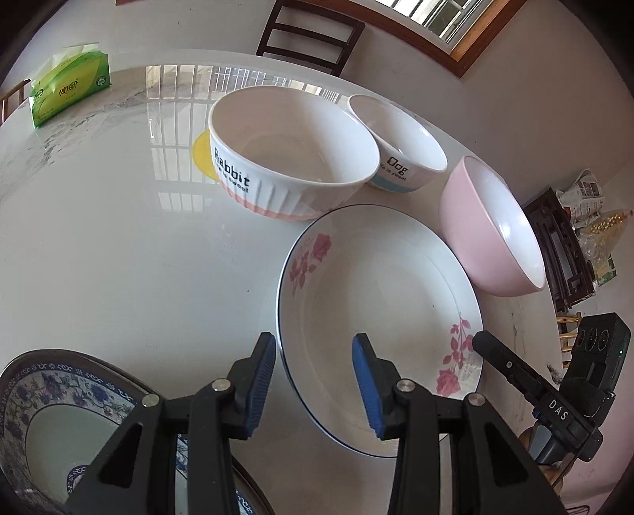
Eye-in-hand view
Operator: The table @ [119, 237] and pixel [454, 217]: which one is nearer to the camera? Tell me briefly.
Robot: The table @ [119, 237] is the nearer one.
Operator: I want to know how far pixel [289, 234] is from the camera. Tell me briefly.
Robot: It's about 172 mm away.
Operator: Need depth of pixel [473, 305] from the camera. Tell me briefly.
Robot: Roughly 175 mm.
